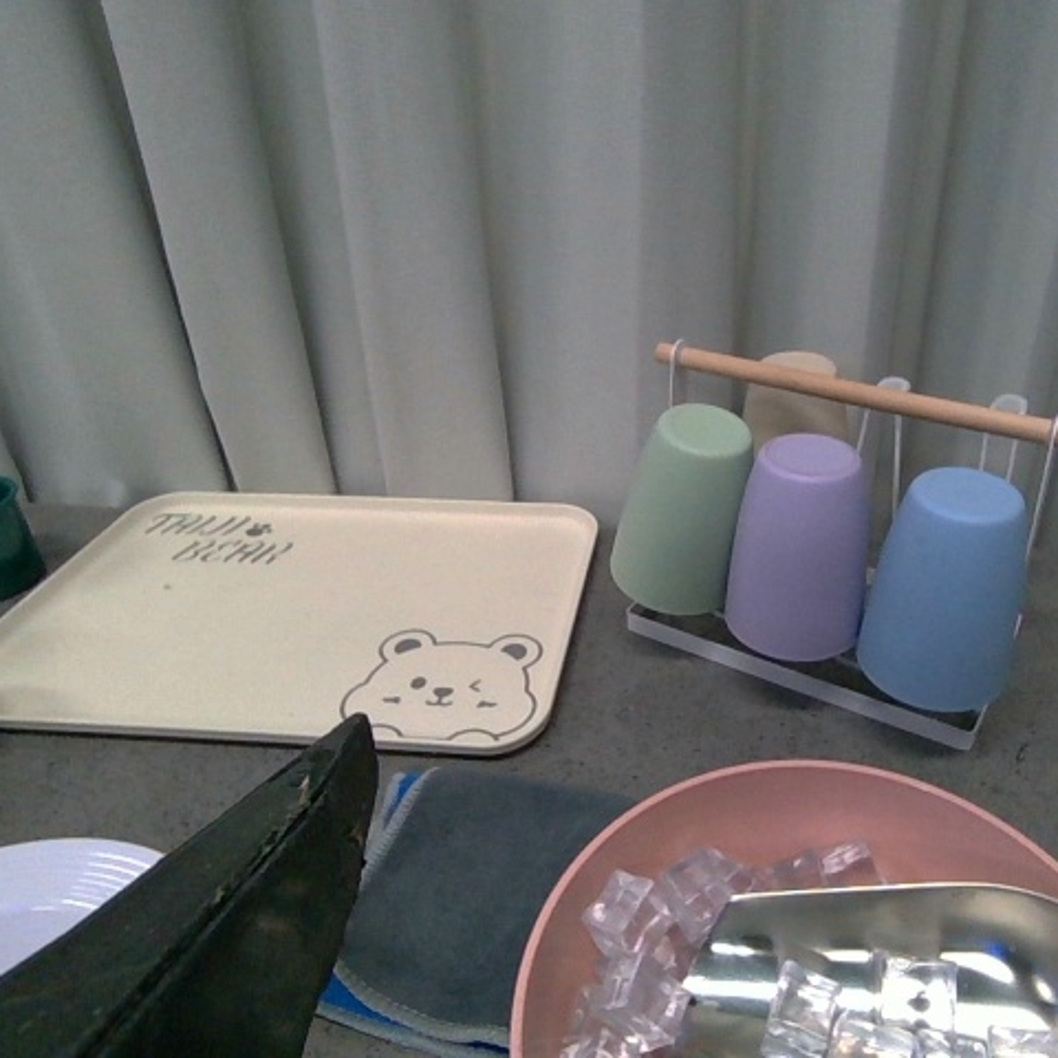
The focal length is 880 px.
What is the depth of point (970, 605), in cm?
40.8
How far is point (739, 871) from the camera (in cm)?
32.6
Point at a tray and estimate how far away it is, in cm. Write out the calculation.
Pixel: (223, 616)
Edge pixels: (22, 601), (570, 633)
Size in the image = sqrt((570 - 22)**2 + (633 - 601)**2) = 549 px
Physical size ~ 39.0 cm
Depth = focal length * physical size / size in the image = 880 * 39.0 / 549 = 62.5 cm
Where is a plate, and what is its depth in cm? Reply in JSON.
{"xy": [14, 898], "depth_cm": 38.7}
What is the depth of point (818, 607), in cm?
45.6
